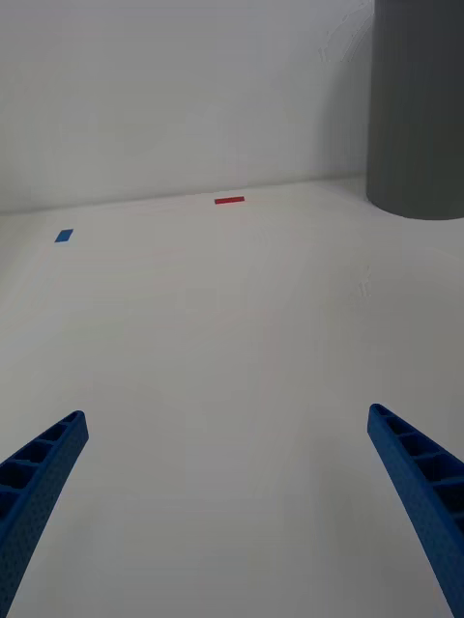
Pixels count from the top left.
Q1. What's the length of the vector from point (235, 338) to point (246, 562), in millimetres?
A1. 170mm

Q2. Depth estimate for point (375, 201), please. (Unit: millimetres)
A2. 513mm

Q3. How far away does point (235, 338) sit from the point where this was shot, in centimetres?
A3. 32.9cm

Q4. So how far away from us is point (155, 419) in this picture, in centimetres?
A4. 26.9cm

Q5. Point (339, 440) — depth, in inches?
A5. 9.7in

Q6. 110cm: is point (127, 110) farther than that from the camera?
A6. no

